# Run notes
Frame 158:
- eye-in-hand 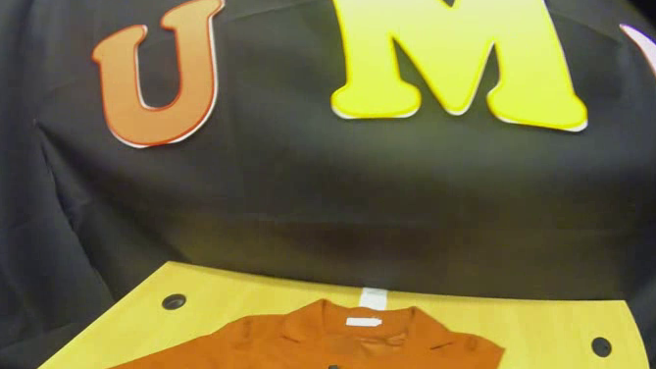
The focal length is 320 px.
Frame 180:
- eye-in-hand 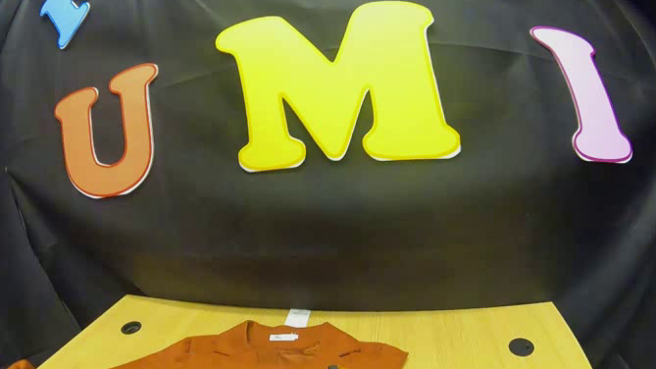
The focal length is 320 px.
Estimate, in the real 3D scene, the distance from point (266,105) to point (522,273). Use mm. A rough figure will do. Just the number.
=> 608
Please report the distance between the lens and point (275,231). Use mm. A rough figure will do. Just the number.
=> 549
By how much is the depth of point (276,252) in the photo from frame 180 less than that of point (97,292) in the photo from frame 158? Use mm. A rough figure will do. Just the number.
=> 85
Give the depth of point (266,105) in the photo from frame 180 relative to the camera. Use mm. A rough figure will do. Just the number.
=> 501
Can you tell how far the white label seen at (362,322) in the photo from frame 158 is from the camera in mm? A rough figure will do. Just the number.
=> 483
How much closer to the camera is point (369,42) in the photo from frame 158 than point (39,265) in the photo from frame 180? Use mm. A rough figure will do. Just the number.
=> 202
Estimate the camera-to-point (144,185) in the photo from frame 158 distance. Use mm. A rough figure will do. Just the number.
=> 548
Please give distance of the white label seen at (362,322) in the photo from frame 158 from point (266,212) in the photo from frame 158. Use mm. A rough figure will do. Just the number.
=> 269
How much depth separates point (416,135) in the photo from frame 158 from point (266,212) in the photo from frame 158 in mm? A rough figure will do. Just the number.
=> 104
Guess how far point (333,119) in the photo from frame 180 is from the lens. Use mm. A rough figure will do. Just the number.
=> 489
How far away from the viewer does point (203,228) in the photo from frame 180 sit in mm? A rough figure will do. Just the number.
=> 566
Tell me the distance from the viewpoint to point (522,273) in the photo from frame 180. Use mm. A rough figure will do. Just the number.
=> 541
